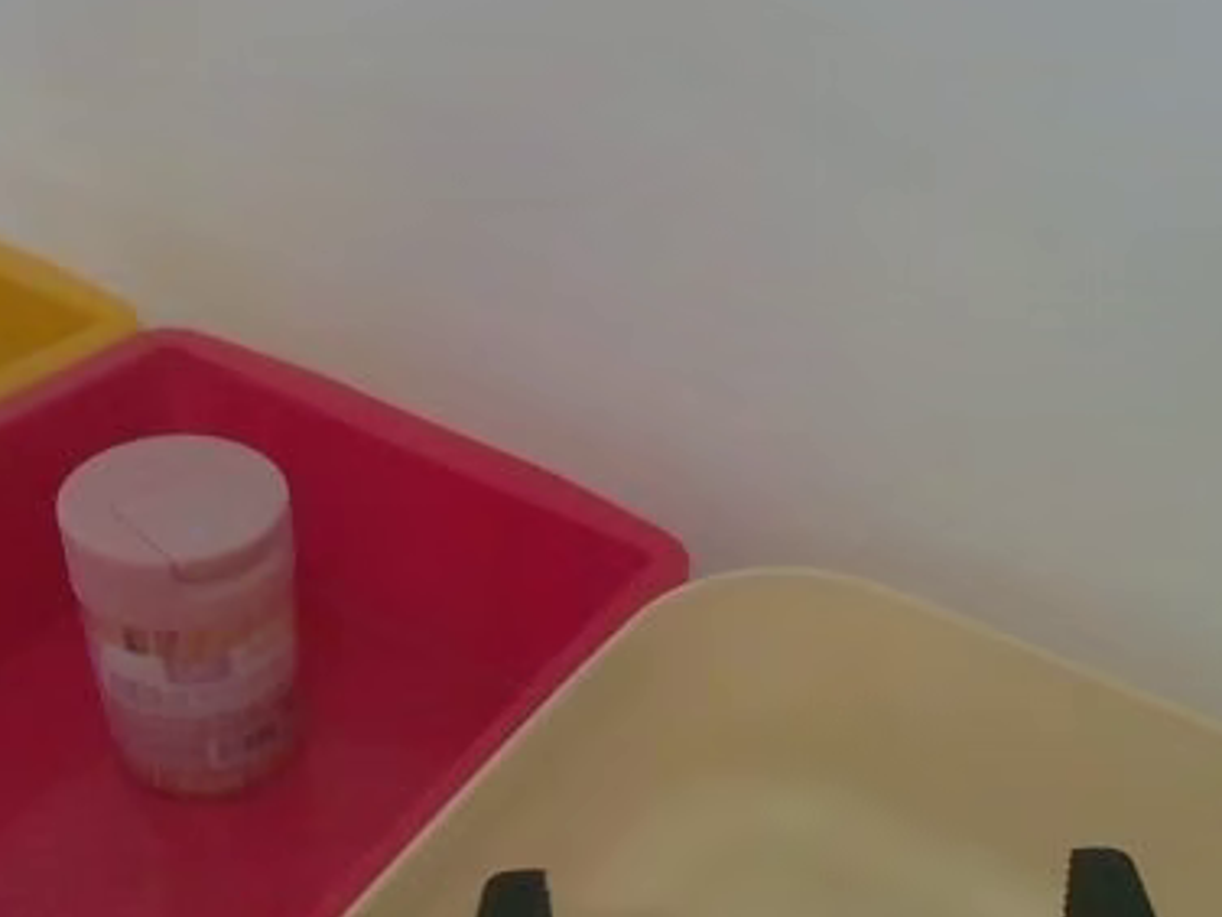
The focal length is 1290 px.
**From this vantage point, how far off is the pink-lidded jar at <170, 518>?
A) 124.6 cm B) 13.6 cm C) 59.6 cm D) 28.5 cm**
D)

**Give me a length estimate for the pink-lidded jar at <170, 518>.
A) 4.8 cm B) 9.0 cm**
B)

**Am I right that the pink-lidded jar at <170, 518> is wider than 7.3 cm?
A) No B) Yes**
A)

